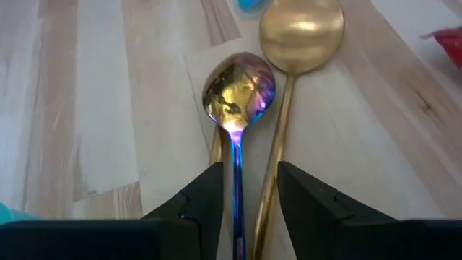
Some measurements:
> Is the gold spoon seen at column 302, row 24 still farther away than 20mm along the line the tool tip is pointing?
A: No B: Yes
B: Yes
> fingers to the iridescent spoon seen at column 240, row 89 how far
A: 62mm B: 19mm C: 28mm D: 41mm
D: 41mm
> Left or right: which way must the jaws travel to line up with the gold spoon seen at column 302, row 24?
A: right B: left
A: right
> For the hand to aim right at the gold spoon seen at column 302, row 24, up or down according to its camera?
A: down B: up
B: up
